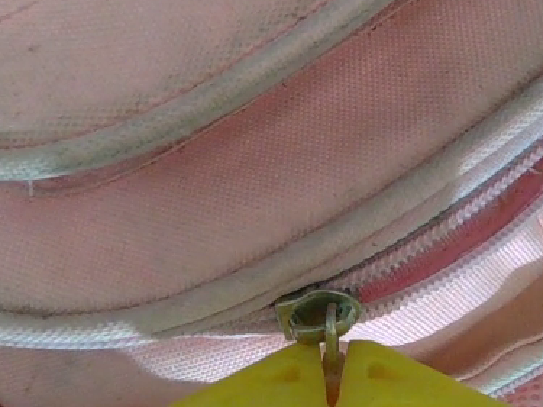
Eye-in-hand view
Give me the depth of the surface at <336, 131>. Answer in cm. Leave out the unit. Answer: 9
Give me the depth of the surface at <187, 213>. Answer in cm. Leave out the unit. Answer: 9
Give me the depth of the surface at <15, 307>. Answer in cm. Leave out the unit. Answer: 10
